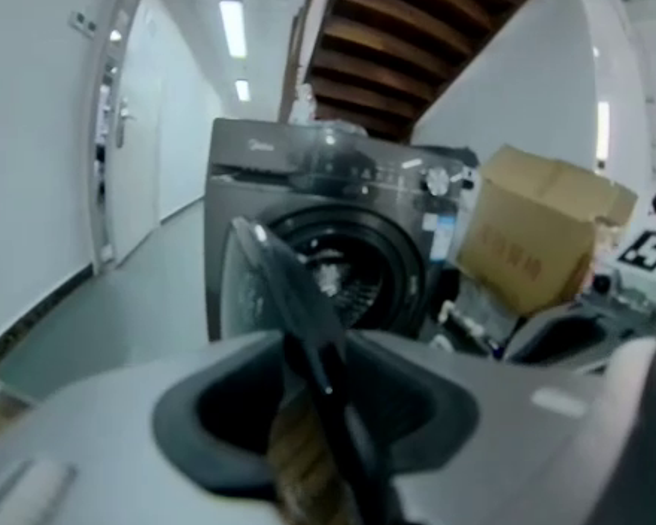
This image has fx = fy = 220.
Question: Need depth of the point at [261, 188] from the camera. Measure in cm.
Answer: 40 centimetres.

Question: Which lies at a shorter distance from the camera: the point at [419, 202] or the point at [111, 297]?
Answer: The point at [419, 202].

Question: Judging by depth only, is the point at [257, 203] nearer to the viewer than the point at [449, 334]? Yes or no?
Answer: Yes.

